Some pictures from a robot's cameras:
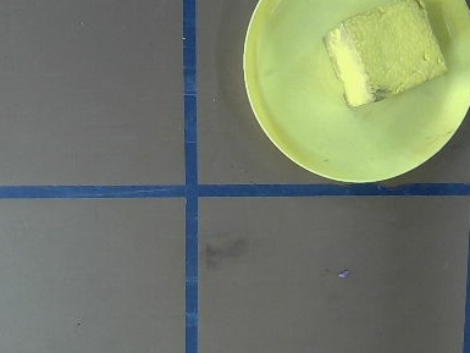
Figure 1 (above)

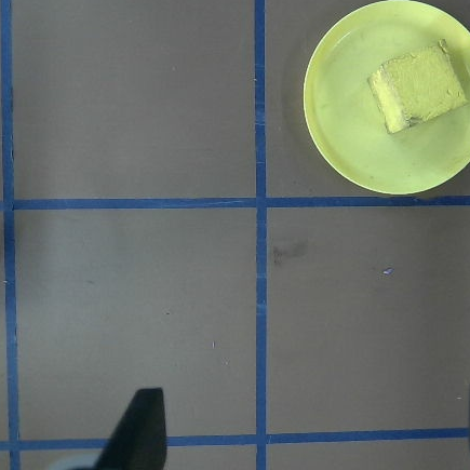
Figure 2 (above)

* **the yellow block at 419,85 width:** 74 mm
